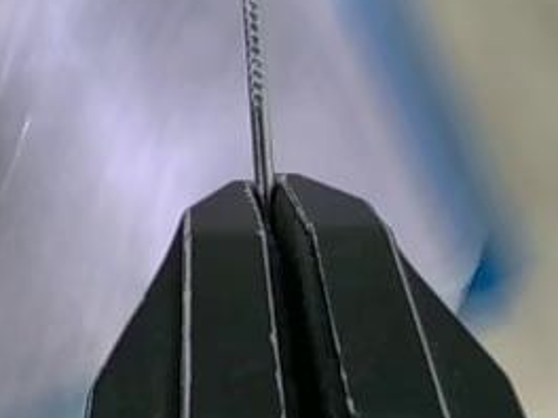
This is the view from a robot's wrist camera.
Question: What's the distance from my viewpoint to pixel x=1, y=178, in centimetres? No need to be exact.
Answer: 21 cm

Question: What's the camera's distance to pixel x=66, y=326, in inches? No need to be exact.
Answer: 8 in

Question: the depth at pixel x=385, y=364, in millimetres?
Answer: 65 mm

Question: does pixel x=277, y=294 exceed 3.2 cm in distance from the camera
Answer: yes

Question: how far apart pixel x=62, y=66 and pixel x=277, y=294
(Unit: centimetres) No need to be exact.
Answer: 17 cm

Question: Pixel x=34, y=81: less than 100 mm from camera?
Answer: no

